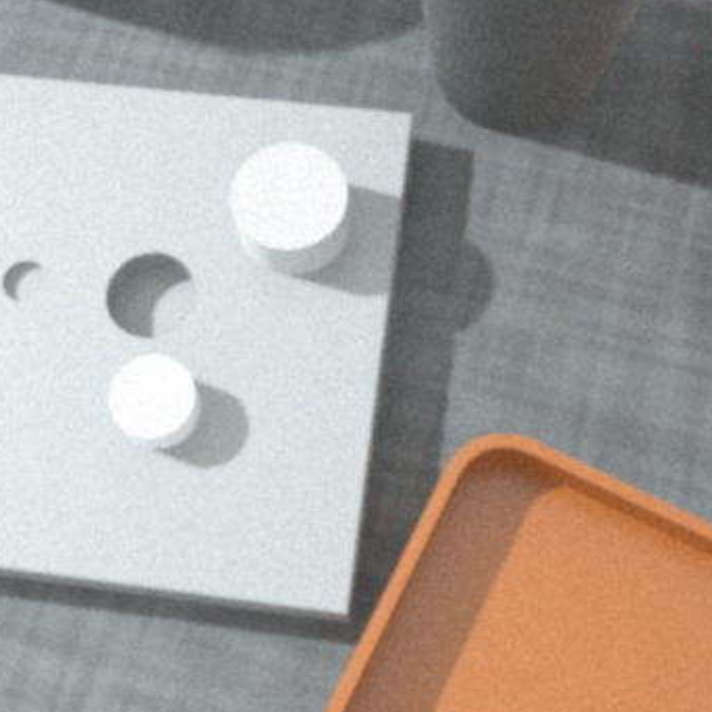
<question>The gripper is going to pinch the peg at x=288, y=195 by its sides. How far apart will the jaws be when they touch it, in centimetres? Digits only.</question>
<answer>3.2</answer>
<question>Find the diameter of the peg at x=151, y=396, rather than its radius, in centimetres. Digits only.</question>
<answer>2.3</answer>
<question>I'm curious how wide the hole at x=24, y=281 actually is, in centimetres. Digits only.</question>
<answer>1.3</answer>
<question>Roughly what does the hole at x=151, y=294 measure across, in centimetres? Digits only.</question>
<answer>2.7</answer>
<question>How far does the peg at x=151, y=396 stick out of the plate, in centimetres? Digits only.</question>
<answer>1.2</answer>
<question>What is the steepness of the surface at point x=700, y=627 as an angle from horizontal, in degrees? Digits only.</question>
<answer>0</answer>
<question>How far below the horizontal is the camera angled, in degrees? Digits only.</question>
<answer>71</answer>
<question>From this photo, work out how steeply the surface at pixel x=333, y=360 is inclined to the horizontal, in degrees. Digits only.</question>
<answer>0</answer>
